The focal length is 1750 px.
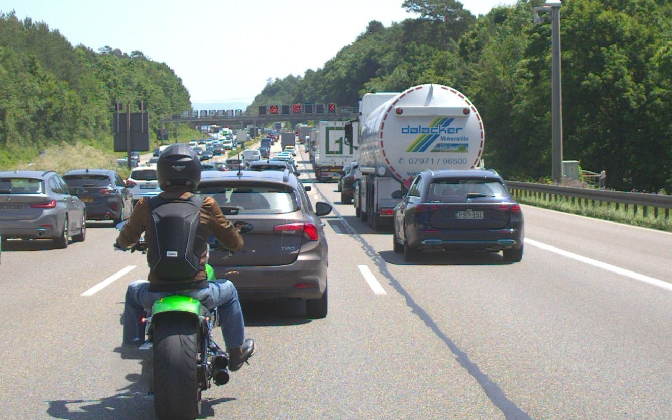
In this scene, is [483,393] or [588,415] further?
[483,393]

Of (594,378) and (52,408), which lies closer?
(52,408)

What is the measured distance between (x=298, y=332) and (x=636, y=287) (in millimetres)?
7280

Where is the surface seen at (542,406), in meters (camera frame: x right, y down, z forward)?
(1.34, 1.26, 11.35)

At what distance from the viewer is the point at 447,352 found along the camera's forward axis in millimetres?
14546

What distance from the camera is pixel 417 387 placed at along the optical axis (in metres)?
12.3

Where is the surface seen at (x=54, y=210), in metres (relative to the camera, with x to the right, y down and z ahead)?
(-5.06, 0.01, 31.44)

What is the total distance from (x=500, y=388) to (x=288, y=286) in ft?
14.7

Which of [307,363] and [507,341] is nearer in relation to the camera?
[307,363]

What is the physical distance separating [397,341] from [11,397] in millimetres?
4702

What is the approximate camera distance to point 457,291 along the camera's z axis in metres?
21.5

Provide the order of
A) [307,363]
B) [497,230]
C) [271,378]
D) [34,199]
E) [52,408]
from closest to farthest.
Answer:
[52,408] < [271,378] < [307,363] < [497,230] < [34,199]

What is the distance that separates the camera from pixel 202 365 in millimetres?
9820

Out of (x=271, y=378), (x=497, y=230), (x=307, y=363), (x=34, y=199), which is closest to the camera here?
(x=271, y=378)

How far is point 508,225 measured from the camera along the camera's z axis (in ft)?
87.8

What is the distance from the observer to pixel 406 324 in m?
17.0

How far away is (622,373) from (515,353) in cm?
147

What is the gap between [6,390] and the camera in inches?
478

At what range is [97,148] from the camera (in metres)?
68.1

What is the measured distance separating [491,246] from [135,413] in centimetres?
1697

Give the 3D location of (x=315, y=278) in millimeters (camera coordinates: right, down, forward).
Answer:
(-200, 642, 16506)

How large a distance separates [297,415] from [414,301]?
886 cm

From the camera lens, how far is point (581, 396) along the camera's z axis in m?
12.0
